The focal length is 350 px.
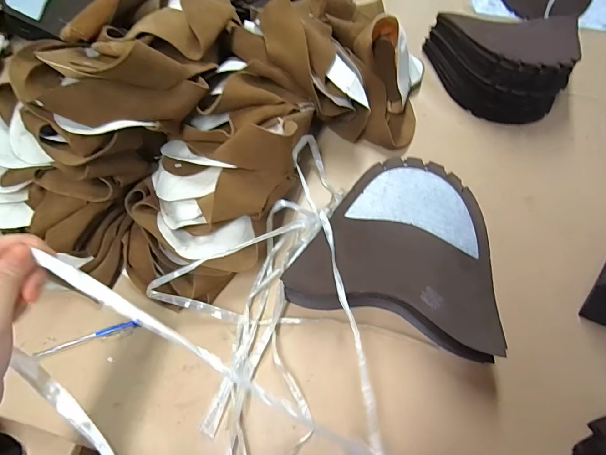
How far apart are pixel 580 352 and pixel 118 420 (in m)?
0.545

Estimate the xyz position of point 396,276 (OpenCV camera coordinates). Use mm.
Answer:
(110, 57, 415)

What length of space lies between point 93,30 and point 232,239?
307 mm

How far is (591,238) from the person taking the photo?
49.5cm

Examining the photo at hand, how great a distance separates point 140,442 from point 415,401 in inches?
12.01

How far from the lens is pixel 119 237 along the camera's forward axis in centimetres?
47.3

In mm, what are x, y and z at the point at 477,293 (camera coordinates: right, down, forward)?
(198, 75, 398)

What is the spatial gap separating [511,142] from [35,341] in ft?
2.413

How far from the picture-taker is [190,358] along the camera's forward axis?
0.440 meters

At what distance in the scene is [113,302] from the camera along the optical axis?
24.3 centimetres

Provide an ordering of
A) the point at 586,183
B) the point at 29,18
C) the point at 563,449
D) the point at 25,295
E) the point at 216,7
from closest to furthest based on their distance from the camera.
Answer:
the point at 25,295, the point at 563,449, the point at 216,7, the point at 586,183, the point at 29,18

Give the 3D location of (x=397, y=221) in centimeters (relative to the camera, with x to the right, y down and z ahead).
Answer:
(11.6, -0.8, 43.4)

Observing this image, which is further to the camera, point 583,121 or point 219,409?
point 583,121

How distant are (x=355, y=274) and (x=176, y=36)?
0.350 m

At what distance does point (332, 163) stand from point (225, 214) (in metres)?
0.232

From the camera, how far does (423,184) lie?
450 mm

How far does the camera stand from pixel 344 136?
589 mm

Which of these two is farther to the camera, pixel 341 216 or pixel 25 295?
pixel 341 216

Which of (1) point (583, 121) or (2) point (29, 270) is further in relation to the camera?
(1) point (583, 121)

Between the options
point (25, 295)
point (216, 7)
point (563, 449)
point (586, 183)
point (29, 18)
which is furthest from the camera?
point (29, 18)

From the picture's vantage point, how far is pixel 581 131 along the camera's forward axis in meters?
0.586

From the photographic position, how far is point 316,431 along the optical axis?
0.394 metres

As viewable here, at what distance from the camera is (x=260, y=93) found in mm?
460
